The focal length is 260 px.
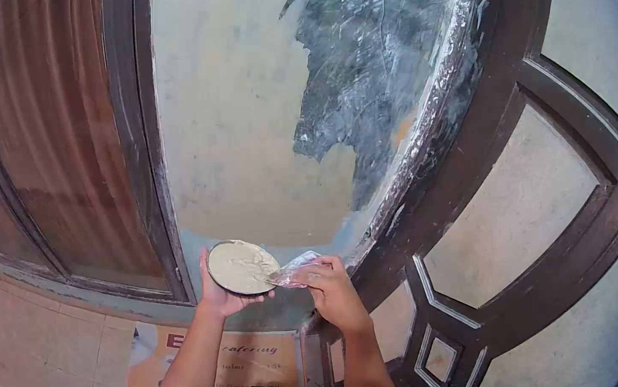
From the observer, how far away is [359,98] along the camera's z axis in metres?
0.510

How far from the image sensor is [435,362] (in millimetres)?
504

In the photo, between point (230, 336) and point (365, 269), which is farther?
point (230, 336)

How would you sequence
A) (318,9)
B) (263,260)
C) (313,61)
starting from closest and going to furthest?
(318,9), (313,61), (263,260)

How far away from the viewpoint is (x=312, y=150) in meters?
0.581

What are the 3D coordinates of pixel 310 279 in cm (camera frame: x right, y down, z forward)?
(0.5, 14.2, 41.6)

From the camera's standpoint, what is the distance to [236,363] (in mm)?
1194

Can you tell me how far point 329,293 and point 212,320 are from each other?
0.722ft

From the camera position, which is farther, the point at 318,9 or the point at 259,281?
the point at 259,281

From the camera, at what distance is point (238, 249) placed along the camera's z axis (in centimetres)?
53.5

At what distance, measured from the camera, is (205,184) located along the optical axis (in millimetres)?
591

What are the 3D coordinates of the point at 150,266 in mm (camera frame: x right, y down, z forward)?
(-847, 411, 1191)

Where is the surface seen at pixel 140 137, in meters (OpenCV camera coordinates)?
(-0.372, -0.126, 0.484)

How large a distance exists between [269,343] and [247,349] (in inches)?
5.23

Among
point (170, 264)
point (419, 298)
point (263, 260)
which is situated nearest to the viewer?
point (263, 260)

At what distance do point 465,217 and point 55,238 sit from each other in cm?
171.2

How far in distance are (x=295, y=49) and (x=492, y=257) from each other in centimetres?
56.2

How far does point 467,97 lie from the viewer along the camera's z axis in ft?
1.560

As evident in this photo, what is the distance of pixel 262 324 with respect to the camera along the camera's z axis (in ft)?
4.135

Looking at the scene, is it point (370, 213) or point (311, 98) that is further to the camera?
point (370, 213)

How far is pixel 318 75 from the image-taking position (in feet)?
1.521

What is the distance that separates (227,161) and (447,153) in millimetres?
530

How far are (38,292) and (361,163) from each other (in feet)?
6.474
